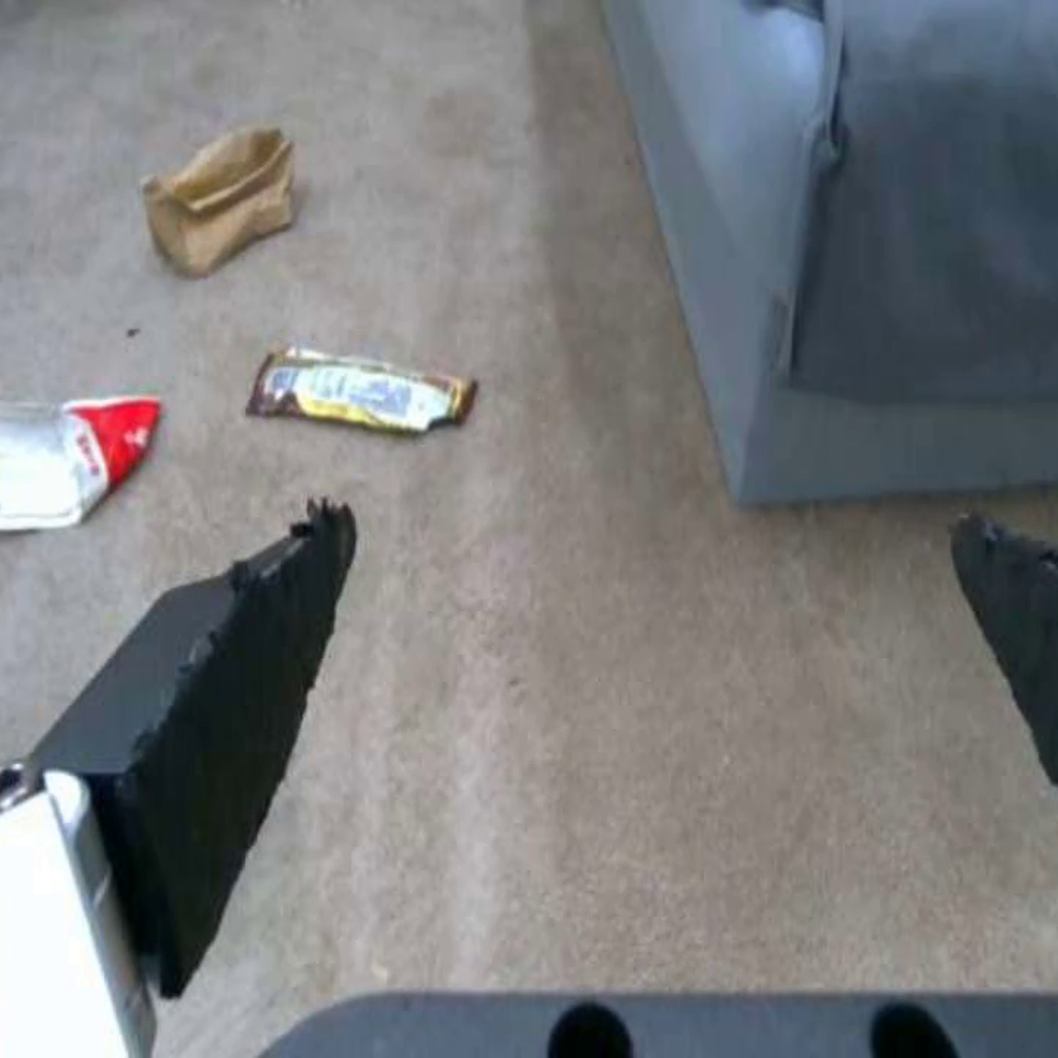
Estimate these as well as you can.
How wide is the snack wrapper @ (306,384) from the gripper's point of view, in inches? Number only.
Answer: 2.3
